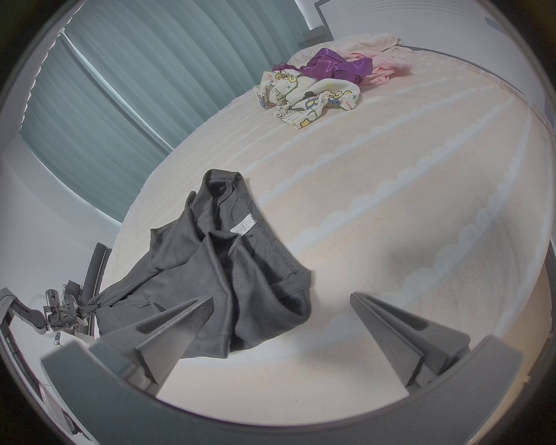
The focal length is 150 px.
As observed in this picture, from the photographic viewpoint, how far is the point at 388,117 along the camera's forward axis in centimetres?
15.4

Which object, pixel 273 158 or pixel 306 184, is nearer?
pixel 306 184

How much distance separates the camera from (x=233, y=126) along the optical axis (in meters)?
0.428

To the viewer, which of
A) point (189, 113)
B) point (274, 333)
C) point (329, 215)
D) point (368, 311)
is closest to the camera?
point (368, 311)

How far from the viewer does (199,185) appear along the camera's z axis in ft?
0.984

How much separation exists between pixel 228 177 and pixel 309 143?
12.3cm

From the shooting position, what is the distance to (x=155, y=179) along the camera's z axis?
745 millimetres

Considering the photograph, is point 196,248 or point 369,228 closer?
point 369,228

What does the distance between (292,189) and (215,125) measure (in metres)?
0.703

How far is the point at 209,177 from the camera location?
20.0 cm

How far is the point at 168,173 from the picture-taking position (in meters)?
0.587

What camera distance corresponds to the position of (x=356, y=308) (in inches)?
3.15

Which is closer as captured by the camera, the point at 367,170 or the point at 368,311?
the point at 368,311

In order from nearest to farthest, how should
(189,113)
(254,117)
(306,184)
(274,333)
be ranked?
(274,333), (306,184), (254,117), (189,113)

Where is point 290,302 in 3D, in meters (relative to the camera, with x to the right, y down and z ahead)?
(0.010, 0.061, 0.106)

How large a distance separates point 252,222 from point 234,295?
0.266 ft

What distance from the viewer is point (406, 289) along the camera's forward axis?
75mm

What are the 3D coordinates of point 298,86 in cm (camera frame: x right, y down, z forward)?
(4.4, -27.8, 23.9)

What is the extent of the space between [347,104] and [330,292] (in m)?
0.270

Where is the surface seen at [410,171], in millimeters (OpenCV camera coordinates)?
(126, -48, 110)

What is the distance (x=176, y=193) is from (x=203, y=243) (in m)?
0.313

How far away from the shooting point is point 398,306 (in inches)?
2.87

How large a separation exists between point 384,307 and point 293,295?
6.4cm
